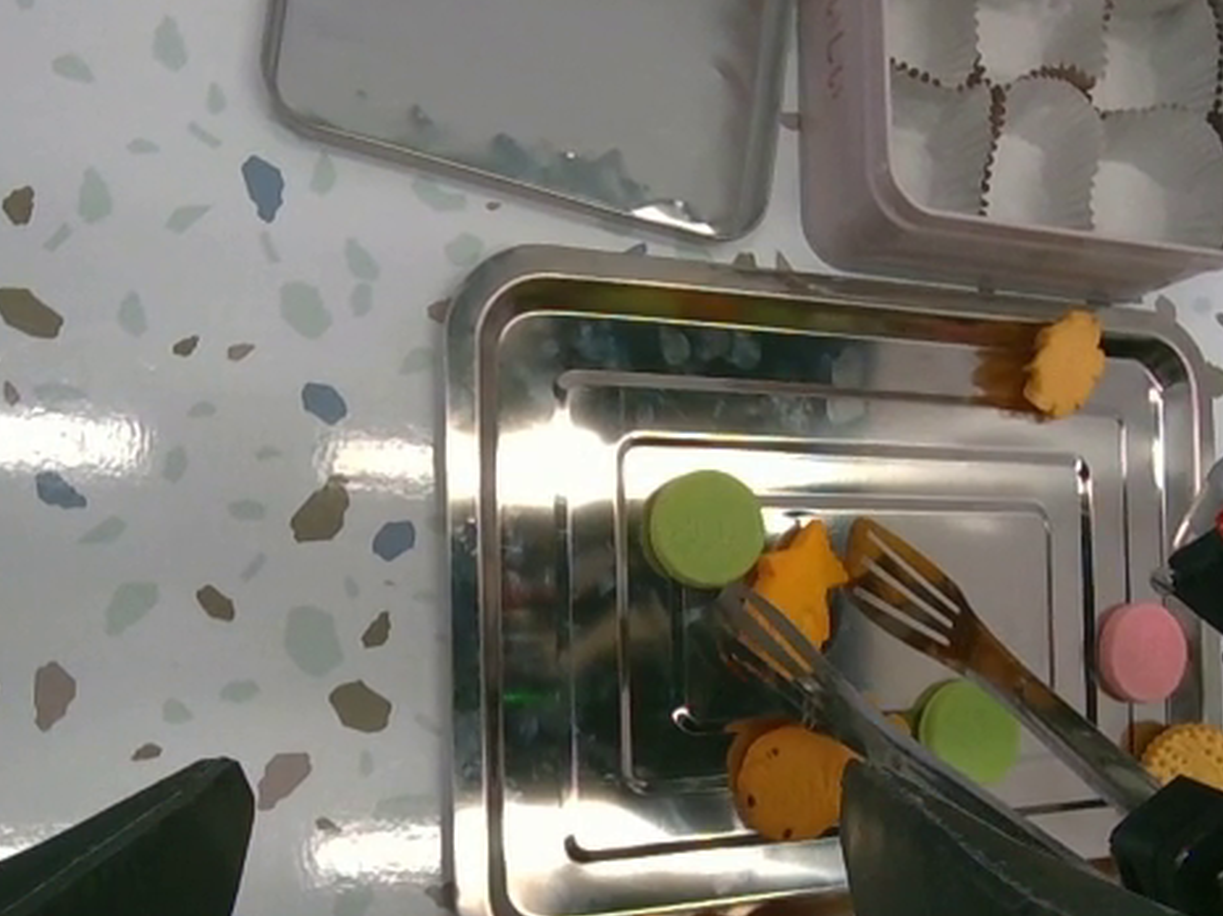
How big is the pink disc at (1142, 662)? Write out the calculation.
Actual size ≈ 4.2 cm
Edges: (1142, 604), (1142, 702)
Apparent size = 702 - 604 = 98 px
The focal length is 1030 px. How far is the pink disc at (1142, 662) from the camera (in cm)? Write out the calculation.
Depth = focal length · actual size / apparent size = 1030 · 4.2 / 98 = 44.1 cm
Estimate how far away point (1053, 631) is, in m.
0.438
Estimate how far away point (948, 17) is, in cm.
39.2
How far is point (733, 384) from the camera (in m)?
0.390
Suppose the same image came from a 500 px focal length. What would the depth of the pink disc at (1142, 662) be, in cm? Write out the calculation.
Depth = focal length · actual size / apparent size = 500 · 4.2 / 98 = 21.4 cm
